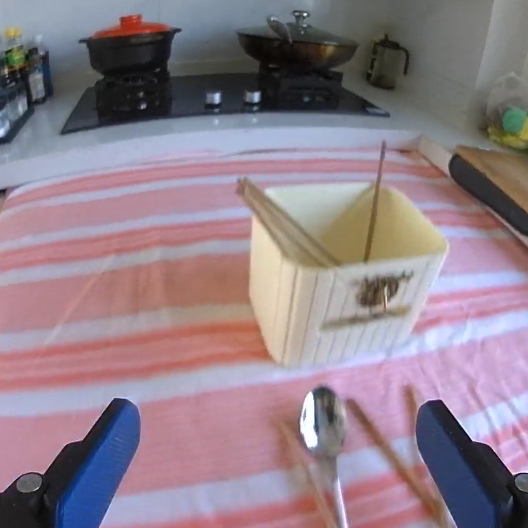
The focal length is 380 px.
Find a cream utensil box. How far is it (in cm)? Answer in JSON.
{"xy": [344, 275], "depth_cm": 28.6}
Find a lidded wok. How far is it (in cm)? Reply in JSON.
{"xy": [296, 47], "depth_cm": 72.2}
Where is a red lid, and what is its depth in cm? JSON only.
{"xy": [131, 26], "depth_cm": 65.7}
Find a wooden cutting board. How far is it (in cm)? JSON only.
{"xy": [525, 189], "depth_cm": 58.0}
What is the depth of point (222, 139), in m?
0.658
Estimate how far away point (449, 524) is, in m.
0.252
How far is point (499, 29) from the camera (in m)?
0.681
